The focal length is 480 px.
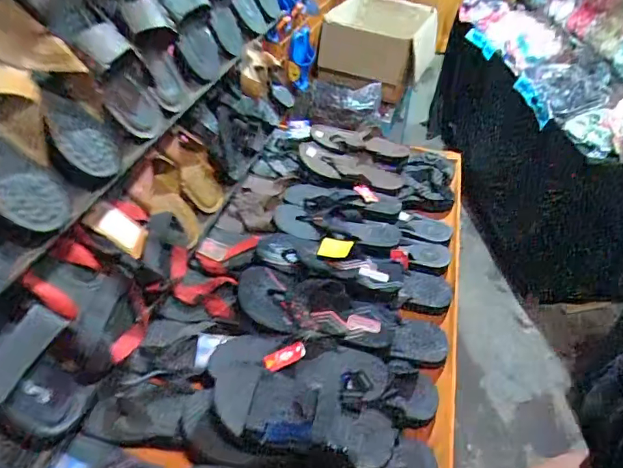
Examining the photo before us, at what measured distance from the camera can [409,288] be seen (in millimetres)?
917

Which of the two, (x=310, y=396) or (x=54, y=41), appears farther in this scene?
(x=310, y=396)

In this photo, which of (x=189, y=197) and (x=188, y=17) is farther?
(x=189, y=197)

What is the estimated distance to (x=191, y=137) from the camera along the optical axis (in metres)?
0.924

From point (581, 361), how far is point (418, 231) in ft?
3.848

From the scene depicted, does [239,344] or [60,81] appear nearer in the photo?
[60,81]

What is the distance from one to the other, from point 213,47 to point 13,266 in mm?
529

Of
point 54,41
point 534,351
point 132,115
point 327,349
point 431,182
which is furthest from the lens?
point 534,351

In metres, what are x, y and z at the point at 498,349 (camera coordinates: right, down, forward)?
(0.690, 0.427, 1.738)

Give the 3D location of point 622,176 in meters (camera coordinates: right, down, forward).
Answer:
(1.049, -0.194, 1.562)

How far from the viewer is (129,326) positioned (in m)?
0.703

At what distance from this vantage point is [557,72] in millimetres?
1861

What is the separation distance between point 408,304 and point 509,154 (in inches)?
44.11

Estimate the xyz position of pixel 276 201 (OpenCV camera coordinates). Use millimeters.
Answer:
(-74, -70, 1056)

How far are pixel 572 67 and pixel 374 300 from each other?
1509 millimetres

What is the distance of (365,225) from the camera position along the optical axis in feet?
3.347

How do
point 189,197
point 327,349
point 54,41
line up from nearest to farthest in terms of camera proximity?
point 54,41, point 327,349, point 189,197

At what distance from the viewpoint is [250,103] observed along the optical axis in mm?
1120

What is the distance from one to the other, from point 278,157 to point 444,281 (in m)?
0.542

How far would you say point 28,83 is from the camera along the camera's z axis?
53.4 cm

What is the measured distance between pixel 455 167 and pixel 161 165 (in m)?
0.734

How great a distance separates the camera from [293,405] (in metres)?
0.667

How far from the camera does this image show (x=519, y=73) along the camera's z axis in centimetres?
203.5
